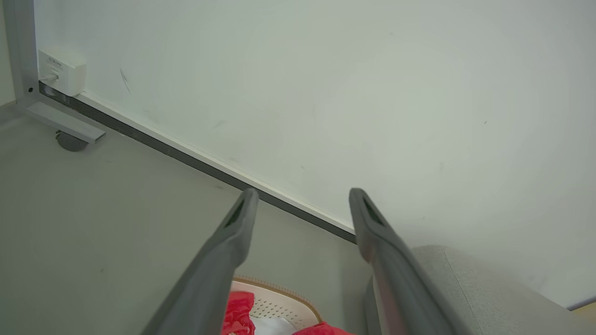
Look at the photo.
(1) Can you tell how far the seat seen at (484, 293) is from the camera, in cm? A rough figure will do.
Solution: Looks like 48 cm.
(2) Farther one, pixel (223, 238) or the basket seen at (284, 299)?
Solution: It would be the basket seen at (284, 299).
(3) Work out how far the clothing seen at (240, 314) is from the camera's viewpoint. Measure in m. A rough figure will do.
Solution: Its depth is about 0.43 m.
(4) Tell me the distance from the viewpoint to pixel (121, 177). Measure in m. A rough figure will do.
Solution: Somewhere near 0.59 m.
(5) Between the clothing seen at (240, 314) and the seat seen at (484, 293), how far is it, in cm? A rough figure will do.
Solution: About 52 cm apart.
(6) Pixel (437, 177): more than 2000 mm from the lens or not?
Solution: no
